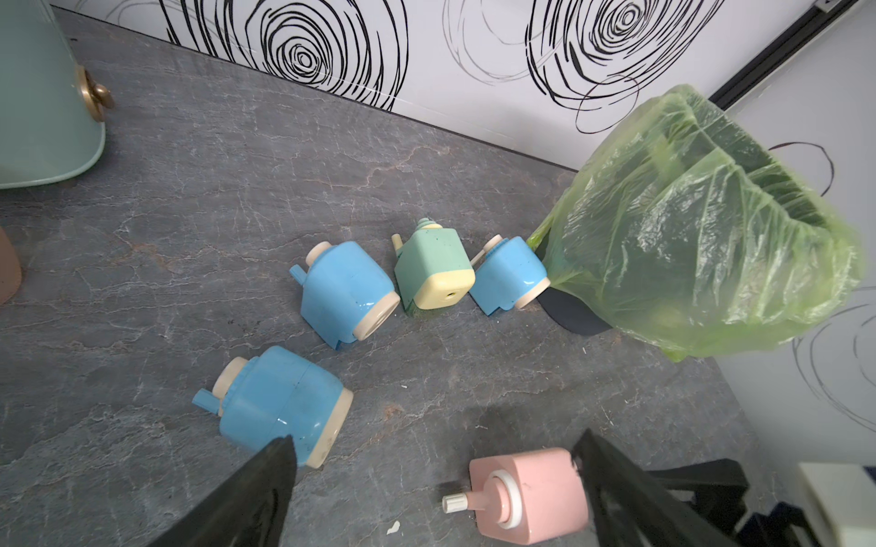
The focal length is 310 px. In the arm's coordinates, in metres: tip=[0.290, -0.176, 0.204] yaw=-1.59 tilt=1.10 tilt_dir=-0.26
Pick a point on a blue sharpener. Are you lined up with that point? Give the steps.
Blue sharpener: pixel (280, 402)
Where the gripper would land if lowered straight down: (327, 473)
Offset right in the image ≈ -0.047 m
Offset up in the image ≈ 0.031 m
Image right, in the arm's axes = (cos(yaw), sin(yaw)) = (cos(-1.59), sin(-1.59)) = (-0.019, -1.000)
Image up, in the arm's axes = (-sin(yaw), cos(yaw)) = (1.000, -0.019)
Move = offset right × image right + offset up × image up = -0.047 × (-0.019, -1.000) + 0.031 × (1.000, -0.019) = (0.032, 0.046) m
Goal = tip + move = (0.290, -0.176) + (0.032, 0.046) = (0.322, -0.130) m
Distance to move = √(0.032² + 0.046²) = 0.056 m
Lined up (within 0.02 m)? 0.056 ≥ 0.02, so no
